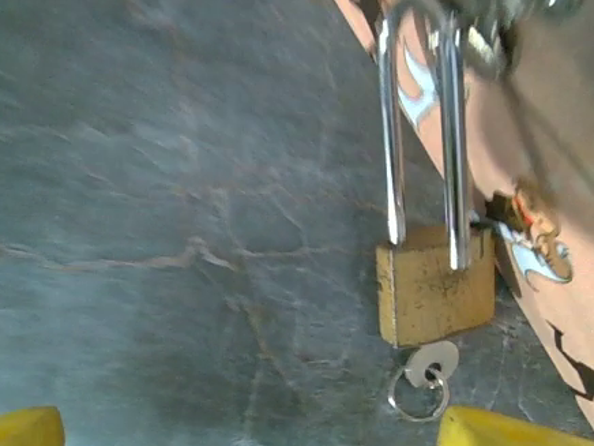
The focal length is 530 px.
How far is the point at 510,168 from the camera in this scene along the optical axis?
11.9 centimetres

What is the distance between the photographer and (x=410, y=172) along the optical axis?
15.0 cm

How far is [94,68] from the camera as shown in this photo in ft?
0.479

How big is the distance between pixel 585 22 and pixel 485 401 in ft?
0.329

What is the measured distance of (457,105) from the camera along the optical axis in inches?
4.08

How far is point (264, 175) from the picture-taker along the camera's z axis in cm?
14.7

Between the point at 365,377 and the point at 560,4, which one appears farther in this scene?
the point at 365,377

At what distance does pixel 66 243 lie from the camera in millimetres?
140

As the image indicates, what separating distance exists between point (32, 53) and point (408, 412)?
0.470 ft

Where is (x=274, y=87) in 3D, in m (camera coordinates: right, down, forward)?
(-0.006, -0.038, 0.150)

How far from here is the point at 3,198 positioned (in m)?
0.140

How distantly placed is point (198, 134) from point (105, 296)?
2.01 inches

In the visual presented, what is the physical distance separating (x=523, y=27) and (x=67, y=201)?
0.115m

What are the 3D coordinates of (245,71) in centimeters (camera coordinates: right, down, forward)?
(-1.4, -4.2, 15.0)

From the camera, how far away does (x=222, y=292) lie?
5.61 inches

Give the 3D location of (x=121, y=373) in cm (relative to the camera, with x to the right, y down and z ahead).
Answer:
(-4.7, 4.0, 13.8)

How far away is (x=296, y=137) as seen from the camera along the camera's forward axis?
0.488 feet

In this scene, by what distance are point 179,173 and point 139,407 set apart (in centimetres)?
6.4

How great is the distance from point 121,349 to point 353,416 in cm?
6.4
